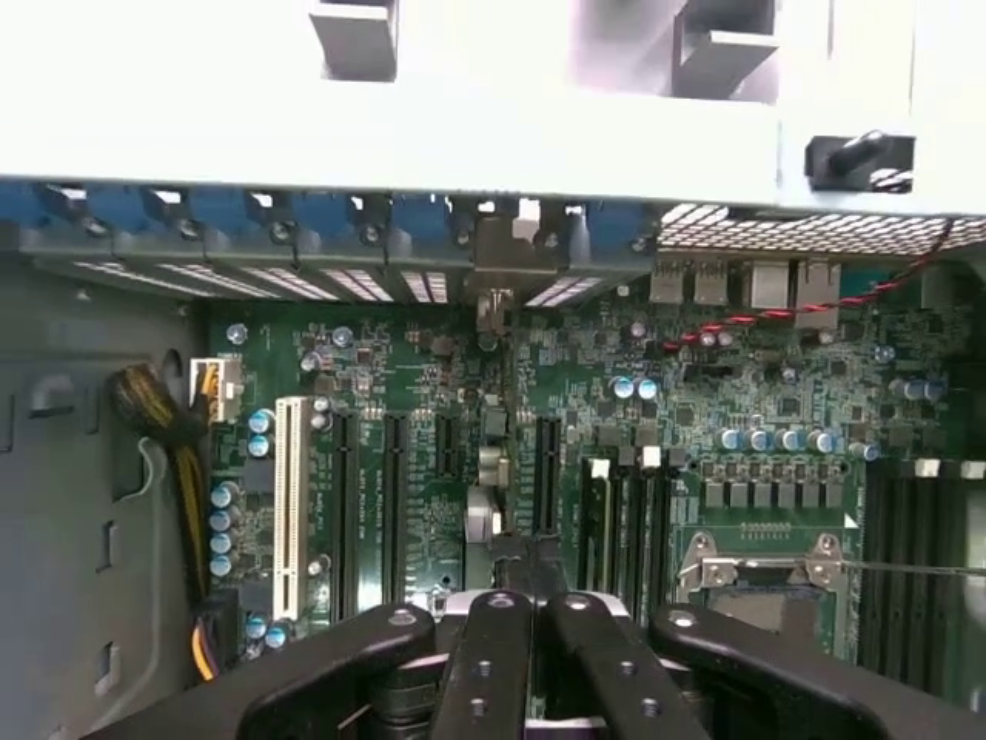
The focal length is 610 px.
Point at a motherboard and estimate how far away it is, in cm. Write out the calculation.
Pixel: (689, 470)
Endpoints: (211, 467), (871, 467)
Size in pixels = 871 - 211 = 660 px
Physical size ≈ 27.7 cm
Depth = focal length * physical size / size in pixels = 610 * 27.7 / 660 = 25.6 cm
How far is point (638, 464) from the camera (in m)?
0.245
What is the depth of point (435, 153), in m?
0.097
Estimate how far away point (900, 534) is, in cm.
25.8
